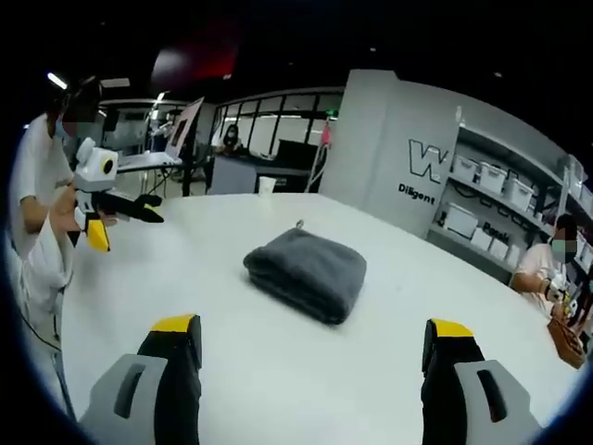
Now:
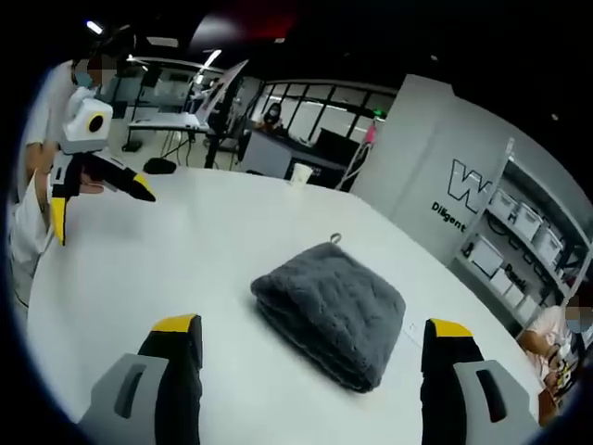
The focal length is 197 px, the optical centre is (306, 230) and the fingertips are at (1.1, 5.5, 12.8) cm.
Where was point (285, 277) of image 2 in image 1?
[265, 249]
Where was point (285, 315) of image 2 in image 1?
[270, 274]
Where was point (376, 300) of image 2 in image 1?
[338, 258]
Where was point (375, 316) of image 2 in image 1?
[338, 268]
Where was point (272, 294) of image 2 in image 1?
[258, 261]
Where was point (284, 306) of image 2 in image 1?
[268, 268]
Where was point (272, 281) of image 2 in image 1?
[256, 253]
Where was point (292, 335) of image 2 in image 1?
[278, 287]
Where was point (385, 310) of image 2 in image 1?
[347, 263]
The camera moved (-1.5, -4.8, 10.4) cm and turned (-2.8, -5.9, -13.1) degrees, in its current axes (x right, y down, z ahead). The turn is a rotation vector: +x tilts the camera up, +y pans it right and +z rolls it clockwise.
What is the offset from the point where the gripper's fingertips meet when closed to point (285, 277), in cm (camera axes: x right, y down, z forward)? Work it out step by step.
Match in image 1: (265, 249)
Lens distortion: small
Corrected for the turn = (265, 249) rotated by (2.8, 5.9, 13.1) degrees = (284, 232)
Parallax in y = 232 − 277 = -45 px
Pixels from centre = 232 − 230 = 2 px
Depth = (focal length × move down − pixels from centre × move ahead) / parallax = (197 × (-4.8) − 2 × 10.4) / (-45) = (-945.6 − 20.8) / (-45) = -966.4 / (-45) = 21.5 cm
Right of the camera ≈ -2.4 cm
Down from the camera ≈ 5.3 cm
From the fingertips = (right, down, depth) − fingertips = (-2.4, 5.3, 21.5) − (1.1, 5.5, 12.8) = (-3.5, -0.2, 8.7) cm
Would closing now pinch that exact spot? no
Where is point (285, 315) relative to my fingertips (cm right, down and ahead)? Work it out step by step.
Match in image 1: (270, 274)
Lens distortion: too large to triangulate
Estimated depth ≈ 20.0 cm
Right of the camera ≈ -2.2 cm
Down from the camera ≈ 9.3 cm
From the fingertips = (right, down, depth) − fingertips = (-2.2, 9.3, 20.0) − (1.1, 5.5, 12.8) = (-3.3, 3.8, 7.2) cm
Would closing now pinch that exact spot? no
